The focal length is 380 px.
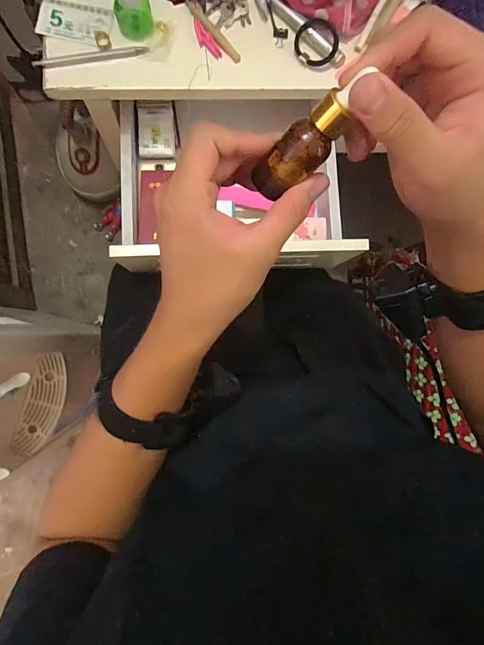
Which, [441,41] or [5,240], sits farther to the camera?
[5,240]

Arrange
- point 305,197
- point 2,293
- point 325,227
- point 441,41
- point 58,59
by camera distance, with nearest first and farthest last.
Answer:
point 441,41, point 305,197, point 58,59, point 325,227, point 2,293

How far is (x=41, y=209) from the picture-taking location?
1.130m

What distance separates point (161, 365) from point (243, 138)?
0.481 feet

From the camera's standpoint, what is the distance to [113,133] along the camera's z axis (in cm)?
57.1

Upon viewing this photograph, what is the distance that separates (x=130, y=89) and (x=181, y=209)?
0.362 metres

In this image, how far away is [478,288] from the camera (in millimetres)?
268

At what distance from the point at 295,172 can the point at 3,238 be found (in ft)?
3.477

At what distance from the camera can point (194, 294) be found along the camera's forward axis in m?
0.227

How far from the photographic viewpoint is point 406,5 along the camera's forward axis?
474 mm

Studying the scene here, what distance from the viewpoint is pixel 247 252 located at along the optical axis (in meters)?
0.222

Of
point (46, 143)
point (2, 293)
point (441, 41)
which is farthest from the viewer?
point (46, 143)

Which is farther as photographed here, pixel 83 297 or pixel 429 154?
pixel 83 297

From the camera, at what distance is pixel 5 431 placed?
680 mm

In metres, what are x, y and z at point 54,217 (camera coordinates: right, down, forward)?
(-0.583, -0.330, 1.143)

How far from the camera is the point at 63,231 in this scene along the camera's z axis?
1154 millimetres

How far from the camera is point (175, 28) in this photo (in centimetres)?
45.3

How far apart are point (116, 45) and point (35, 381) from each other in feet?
1.874

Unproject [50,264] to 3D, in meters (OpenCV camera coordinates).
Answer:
(-0.596, -0.186, 1.157)

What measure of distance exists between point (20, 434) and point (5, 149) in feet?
2.838

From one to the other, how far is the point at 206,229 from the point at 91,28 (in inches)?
16.84

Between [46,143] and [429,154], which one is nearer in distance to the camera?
[429,154]

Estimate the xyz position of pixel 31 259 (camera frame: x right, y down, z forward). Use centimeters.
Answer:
(-64.5, -19.8, 113.8)
